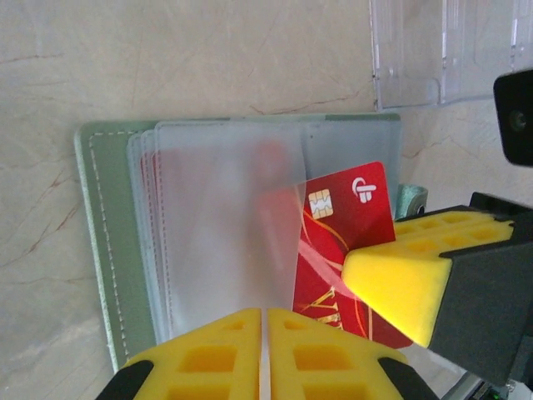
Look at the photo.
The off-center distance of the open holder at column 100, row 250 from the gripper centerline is 5.0 centimetres left.
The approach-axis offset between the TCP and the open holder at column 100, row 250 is 1.6 centimetres.
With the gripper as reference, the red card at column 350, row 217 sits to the right.
